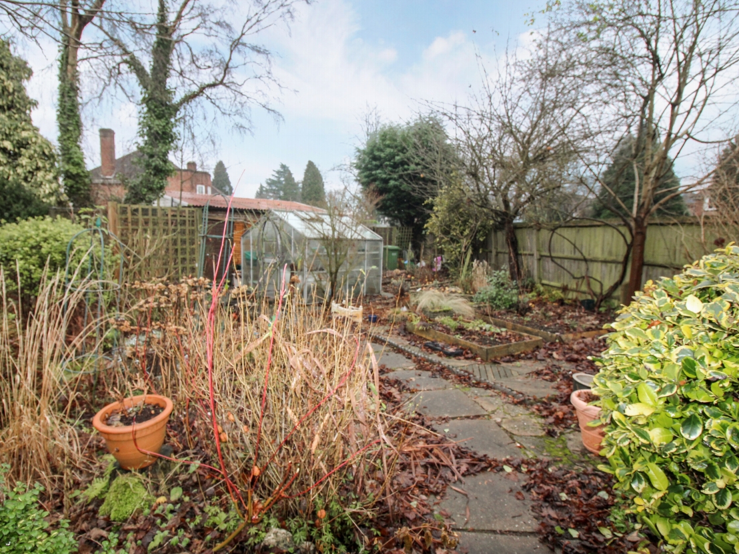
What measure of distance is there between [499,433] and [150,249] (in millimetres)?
3697

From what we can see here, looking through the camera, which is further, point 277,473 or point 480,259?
point 480,259

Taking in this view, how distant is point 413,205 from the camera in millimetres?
14560

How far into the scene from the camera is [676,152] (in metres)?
6.25

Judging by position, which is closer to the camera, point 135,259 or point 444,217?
point 135,259

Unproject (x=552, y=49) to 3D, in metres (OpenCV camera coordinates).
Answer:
(3.11, -3.90, 6.85)

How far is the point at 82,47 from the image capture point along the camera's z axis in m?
3.07

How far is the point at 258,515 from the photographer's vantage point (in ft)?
5.31

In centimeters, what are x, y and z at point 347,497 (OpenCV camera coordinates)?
(-12, 111, 196)

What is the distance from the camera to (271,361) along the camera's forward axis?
2.00m

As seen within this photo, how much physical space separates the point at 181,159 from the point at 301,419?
12148 mm

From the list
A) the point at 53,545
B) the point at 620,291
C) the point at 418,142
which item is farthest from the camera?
the point at 418,142

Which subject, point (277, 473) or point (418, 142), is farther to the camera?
point (418, 142)

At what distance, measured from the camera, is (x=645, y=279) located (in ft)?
22.1

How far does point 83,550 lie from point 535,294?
823 centimetres

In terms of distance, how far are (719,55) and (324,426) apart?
7335 mm

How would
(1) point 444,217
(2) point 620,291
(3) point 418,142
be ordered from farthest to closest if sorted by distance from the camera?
(1) point 444,217, (3) point 418,142, (2) point 620,291

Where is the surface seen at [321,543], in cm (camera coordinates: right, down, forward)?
(-21, 114, 167)

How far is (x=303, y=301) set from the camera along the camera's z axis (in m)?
2.50

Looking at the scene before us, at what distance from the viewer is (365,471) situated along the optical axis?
199 cm

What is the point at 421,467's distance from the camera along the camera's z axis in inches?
97.2

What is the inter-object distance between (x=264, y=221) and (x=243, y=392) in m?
4.97

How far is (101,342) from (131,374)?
38cm
